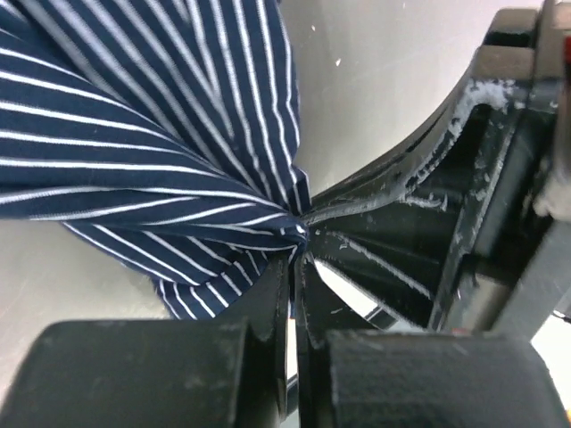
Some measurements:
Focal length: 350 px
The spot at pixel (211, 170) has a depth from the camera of 118 millimetres.
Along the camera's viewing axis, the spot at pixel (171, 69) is 111 millimetres out.
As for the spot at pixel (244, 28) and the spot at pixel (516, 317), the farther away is the spot at pixel (244, 28).
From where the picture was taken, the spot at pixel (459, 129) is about 79 millimetres away.
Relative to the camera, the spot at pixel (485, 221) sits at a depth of 89 millimetres.
